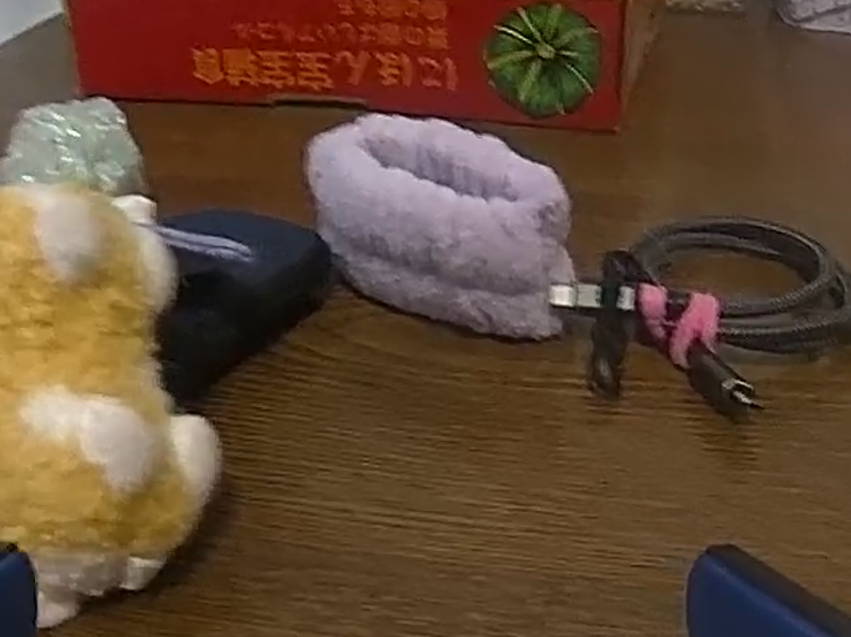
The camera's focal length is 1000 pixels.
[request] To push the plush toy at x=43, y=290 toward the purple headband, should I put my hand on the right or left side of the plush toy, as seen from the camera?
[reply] Left.
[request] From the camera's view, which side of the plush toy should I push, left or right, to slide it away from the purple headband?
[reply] Right.
